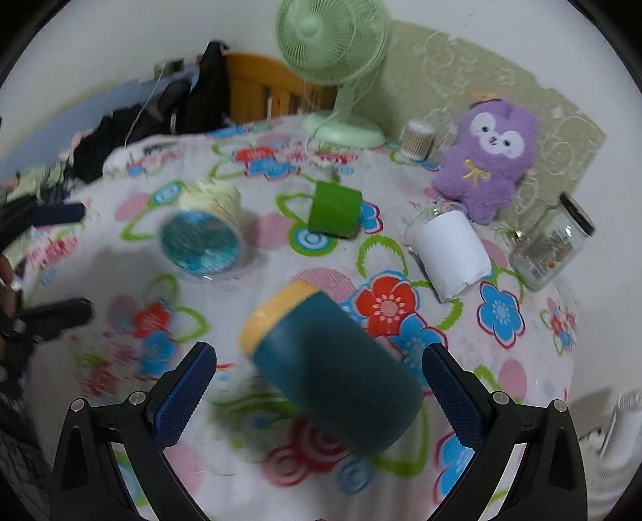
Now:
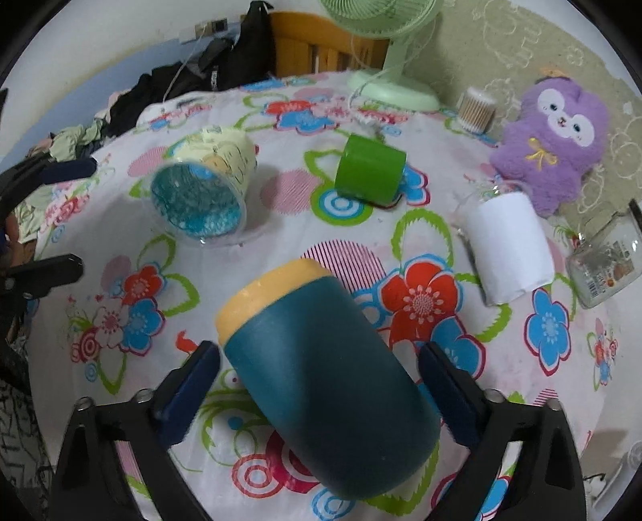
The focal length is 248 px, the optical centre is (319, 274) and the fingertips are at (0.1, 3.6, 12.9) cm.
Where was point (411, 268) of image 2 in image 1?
[376, 282]
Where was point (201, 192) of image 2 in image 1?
[196, 236]
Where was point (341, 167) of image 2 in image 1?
[312, 210]
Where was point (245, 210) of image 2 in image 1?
[242, 249]
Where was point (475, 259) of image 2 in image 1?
[425, 268]
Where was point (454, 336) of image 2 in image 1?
[418, 329]
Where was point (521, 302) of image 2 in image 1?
[469, 295]
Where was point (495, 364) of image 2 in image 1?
[457, 346]
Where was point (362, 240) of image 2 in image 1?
[333, 266]
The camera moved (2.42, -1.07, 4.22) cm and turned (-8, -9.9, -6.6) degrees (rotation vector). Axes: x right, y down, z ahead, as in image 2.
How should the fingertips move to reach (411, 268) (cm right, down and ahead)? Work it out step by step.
Match in image 1: (376, 282)
Lens distortion: too large to triangulate
Depth by eye ≈ 17.3 cm
Right of the camera ≈ 6.8 cm
Down from the camera ≈ -0.5 cm
Offset = (right, down, depth) − fingertips = (6.8, -0.5, 17.3) − (0.1, 3.6, 12.9) = (6.7, -4.1, 4.4) cm
Between the fingers? no
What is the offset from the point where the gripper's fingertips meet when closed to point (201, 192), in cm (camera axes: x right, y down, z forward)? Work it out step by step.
Match in image 1: (196, 236)
Lens distortion: significant, but it mostly cancels in the depth
Corrected for the turn = (196, 236) rotated by (8, 9.9, 6.6) degrees = (249, 192)
Disparity in x = 249 − 201 = 48 px
Pixels from centre = 249 − 319 = -70 px
Depth = (focal length × move right − pixels from centre × move ahead) ÷ disparity = (248 × 2.42 − (-70) × 4.22) ÷ 48 = (600.16 − (-295.4)) ÷ 48 = 895.56 ÷ 48 = 18.7 cm
Right of the camera ≈ -10.2 cm
Down from the camera ≈ -7.1 cm
Offset = (right, down, depth) − fingertips = (-10.2, -7.1, 18.7) − (0.1, 3.6, 12.9) = (-10.3, -10.7, 5.8) cm
Between the fingers? no
